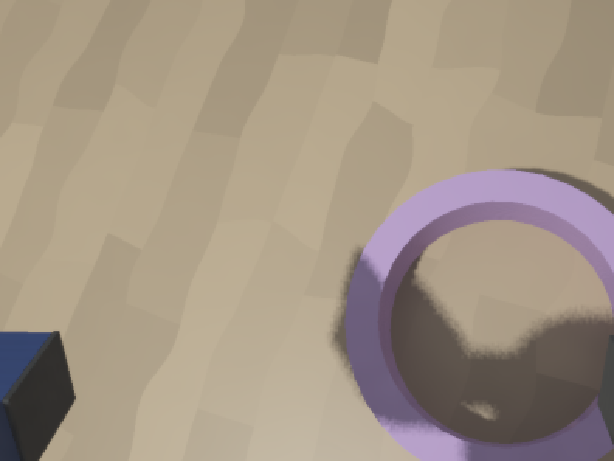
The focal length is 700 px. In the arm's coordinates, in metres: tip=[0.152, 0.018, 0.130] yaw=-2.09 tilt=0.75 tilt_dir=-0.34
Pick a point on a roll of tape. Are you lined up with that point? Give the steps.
Roll of tape: pixel (451, 214)
Spot straight below the gripper: (420, 387)
Gap right in the image ≈ 0.013 m
Gap up in the image ≈ 0.056 m
Image right, in the arm's axes = (cos(yaw), sin(yaw)) = (cos(-2.09), sin(-2.09)) = (-0.496, -0.868)
Image up, in the arm's axes = (-sin(yaw), cos(yaw)) = (0.868, -0.496)
Move = gap right × image right + gap up × image up = 0.013 × (-0.496, -0.868) + 0.056 × (0.868, -0.496) = (0.042, -0.039) m
Target = tip + move = (0.152, 0.018) + (0.042, -0.039) = (0.194, -0.021) m
Length of the move = √(0.042² + (-0.039)²) = 0.057 m
Lined up (within 0.02 m)? 0.057 ≥ 0.02, so no
